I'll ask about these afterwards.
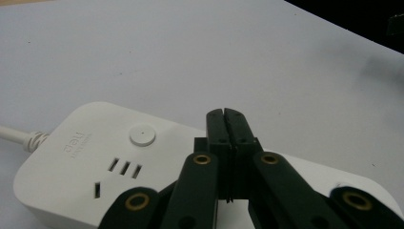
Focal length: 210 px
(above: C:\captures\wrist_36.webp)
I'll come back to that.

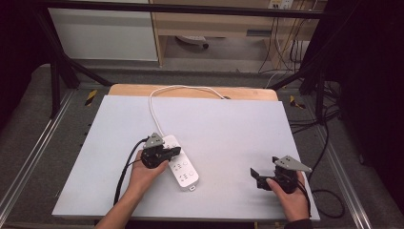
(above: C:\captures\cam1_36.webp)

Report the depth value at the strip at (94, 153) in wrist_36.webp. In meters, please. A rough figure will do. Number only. 0.11
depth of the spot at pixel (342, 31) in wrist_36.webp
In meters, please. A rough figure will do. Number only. 0.39
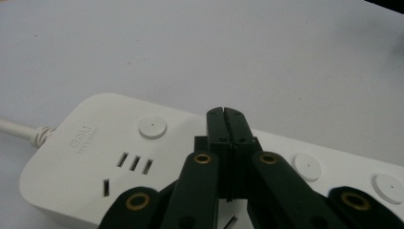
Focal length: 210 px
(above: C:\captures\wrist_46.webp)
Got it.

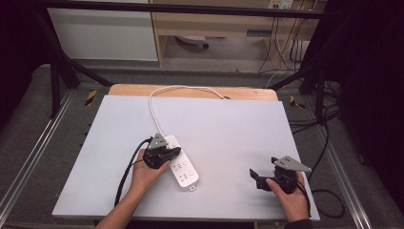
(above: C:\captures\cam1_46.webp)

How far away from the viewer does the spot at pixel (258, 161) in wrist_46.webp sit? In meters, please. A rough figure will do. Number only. 0.07
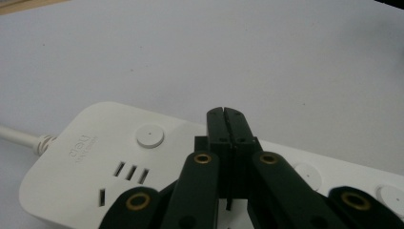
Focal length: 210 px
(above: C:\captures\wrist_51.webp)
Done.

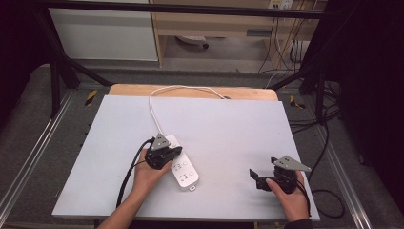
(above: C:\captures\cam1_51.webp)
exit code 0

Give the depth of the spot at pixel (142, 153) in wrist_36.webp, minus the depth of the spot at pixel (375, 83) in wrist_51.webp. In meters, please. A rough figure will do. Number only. -0.09
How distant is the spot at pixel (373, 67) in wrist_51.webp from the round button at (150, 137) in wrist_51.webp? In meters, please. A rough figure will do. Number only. 0.25
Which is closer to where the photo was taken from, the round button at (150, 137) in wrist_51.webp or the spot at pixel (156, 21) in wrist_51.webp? round button at (150, 137) in wrist_51.webp
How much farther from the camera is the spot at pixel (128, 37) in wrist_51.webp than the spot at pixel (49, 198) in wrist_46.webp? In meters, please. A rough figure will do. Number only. 0.14
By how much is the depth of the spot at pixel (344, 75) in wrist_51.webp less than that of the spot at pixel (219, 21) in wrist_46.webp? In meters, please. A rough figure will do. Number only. 0.04
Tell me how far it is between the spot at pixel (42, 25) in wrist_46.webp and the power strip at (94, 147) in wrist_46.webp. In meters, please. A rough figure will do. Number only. 0.19
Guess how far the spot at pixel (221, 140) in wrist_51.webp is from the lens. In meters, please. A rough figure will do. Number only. 0.08
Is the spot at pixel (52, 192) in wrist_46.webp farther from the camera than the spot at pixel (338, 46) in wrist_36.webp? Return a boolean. False
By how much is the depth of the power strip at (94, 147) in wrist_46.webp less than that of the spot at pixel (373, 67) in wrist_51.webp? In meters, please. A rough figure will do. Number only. 0.12
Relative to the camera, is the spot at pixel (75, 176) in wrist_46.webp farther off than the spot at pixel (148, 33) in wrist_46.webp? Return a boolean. False
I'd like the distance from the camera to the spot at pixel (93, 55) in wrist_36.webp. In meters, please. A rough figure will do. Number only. 0.21
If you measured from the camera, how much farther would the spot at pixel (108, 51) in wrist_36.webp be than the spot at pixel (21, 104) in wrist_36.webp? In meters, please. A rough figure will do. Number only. 0.06
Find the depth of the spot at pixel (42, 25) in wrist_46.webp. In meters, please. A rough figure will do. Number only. 0.21
